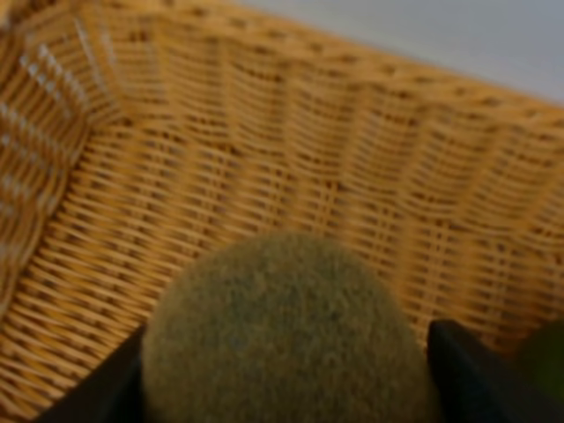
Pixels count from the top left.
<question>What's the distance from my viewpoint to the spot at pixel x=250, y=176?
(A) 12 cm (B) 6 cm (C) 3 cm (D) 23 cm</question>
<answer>(D)</answer>
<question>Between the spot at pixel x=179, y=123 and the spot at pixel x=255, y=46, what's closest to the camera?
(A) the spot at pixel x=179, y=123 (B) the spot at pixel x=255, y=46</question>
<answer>(B)</answer>
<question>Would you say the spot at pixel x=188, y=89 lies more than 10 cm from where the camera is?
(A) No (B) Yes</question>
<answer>(B)</answer>
